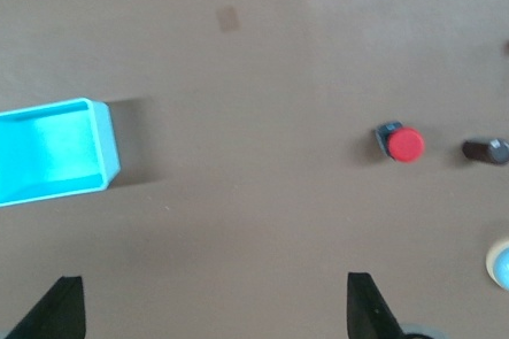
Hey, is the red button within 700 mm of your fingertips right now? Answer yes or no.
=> Yes.
